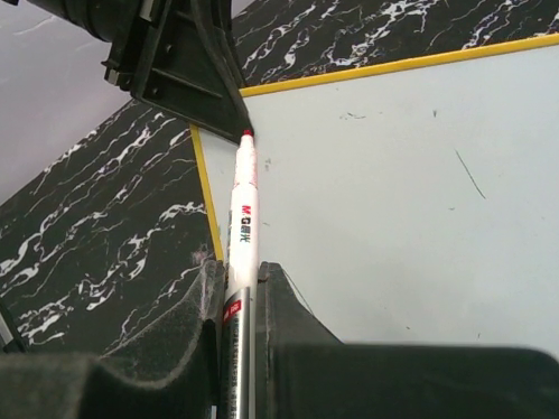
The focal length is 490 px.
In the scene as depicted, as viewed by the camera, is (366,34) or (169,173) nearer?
(169,173)

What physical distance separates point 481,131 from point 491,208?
0.04m

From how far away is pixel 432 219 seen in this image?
0.950 feet

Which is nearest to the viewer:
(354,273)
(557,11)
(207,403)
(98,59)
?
(207,403)

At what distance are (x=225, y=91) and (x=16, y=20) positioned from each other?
0.47 m

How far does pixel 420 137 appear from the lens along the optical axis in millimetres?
277

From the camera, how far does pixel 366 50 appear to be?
0.62 m

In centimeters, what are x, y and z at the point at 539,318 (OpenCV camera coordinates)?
(15.4, 6.5, 28.7)

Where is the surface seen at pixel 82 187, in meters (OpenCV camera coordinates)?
(-0.257, -0.028, 0.627)

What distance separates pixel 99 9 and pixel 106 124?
1.362ft

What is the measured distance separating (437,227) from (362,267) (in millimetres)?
54

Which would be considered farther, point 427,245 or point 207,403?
point 427,245

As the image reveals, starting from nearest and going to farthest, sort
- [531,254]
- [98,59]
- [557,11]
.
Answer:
[531,254]
[557,11]
[98,59]

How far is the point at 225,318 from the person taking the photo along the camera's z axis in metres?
0.11

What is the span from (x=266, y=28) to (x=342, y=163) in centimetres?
49.9

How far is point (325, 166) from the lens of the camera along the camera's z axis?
0.30 metres

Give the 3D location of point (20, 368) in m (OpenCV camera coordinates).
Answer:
(-0.018, 0.011, 0.033)

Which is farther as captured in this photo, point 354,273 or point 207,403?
point 354,273

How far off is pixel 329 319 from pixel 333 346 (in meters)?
0.31

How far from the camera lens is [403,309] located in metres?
0.32

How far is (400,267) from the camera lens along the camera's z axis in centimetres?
30.6

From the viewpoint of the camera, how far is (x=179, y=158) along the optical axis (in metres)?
0.60

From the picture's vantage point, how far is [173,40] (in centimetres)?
30.4
